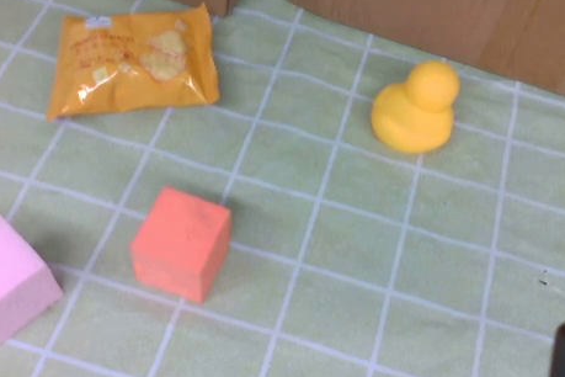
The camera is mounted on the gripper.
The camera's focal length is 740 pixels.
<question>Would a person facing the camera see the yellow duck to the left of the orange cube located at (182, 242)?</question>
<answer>Yes.</answer>
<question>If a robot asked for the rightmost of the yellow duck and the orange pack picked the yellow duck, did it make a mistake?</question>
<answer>No.</answer>
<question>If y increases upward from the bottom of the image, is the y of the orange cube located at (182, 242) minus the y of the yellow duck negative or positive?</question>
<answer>Negative.</answer>
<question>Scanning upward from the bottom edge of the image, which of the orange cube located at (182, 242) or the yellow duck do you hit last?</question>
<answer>The yellow duck.</answer>
